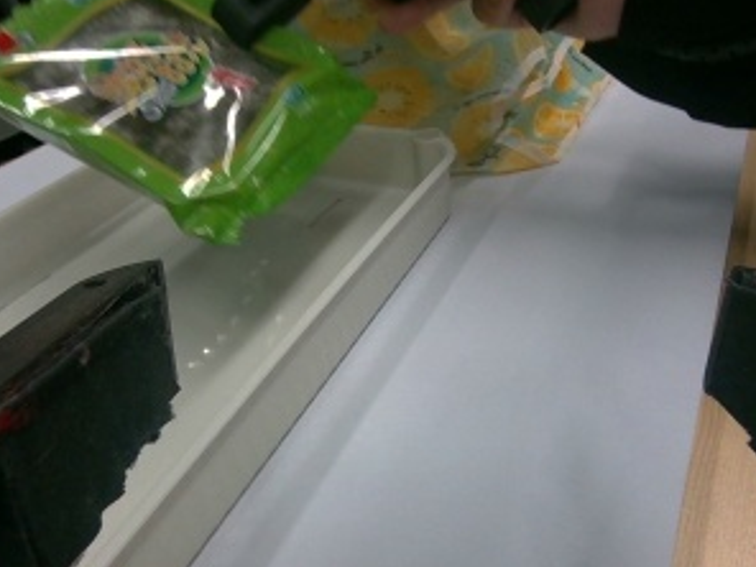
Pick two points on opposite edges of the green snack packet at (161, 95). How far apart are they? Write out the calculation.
Physical size ≈ 14.7 cm
Endpoints: (6, 23), (317, 167)
Size in the image = √((317 - 6)² + (167 - 23)²) = 343 px
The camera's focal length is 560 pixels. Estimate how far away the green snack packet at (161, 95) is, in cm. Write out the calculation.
Distance = focal length · physical size / size in the image = 560 · 14.7 / 343 = 24.0 cm
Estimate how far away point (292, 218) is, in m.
0.32
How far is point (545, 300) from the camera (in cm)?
24.5
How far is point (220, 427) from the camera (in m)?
0.17
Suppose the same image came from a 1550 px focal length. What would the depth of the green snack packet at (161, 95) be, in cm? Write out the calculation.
Distance = focal length · physical size / size in the image = 1550 · 14.7 / 343 = 66.4 cm
